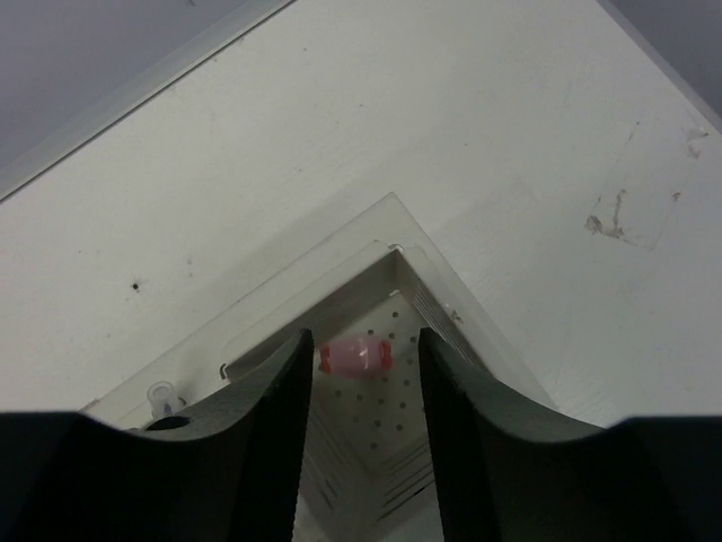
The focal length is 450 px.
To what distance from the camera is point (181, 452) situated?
0.168 ft

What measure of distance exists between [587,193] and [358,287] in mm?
199

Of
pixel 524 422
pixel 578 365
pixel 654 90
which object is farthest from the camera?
pixel 654 90

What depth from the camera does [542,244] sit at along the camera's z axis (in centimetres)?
28.3

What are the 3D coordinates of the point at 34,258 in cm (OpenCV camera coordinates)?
(-23.1, -1.4, 30.1)

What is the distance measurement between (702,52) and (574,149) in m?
0.111

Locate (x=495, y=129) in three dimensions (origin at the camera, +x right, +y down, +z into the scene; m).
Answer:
(0.084, -0.100, 0.297)

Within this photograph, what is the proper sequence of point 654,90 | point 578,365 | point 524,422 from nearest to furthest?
point 524,422 → point 578,365 → point 654,90

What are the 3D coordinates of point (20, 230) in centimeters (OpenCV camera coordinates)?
(-24.3, -3.3, 30.5)

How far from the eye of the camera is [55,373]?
28.8 centimetres

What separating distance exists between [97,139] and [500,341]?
0.312 metres

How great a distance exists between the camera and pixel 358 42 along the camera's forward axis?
31.2cm

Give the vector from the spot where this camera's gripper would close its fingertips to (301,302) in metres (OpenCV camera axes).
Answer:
(-0.022, -0.010, 0.005)

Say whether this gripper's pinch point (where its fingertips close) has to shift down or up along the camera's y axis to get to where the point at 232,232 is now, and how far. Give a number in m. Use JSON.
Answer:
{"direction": "up", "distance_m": 0.048}

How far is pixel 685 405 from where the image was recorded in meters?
0.263

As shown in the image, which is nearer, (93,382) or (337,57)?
(93,382)

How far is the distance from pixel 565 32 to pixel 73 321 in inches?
15.28

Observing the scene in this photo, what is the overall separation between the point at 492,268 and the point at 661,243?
0.108 meters

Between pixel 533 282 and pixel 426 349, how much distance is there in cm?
16.9

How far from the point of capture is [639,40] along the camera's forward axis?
1.002 feet

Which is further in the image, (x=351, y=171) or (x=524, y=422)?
(x=351, y=171)

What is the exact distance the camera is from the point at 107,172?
30.8 cm

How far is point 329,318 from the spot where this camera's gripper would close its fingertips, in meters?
0.025

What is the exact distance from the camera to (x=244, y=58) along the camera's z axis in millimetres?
315

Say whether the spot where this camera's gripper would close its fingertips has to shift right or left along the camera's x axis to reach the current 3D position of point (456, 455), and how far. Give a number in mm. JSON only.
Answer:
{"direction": "right", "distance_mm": 19}

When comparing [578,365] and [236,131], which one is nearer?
[578,365]

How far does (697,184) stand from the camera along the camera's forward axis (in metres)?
0.283
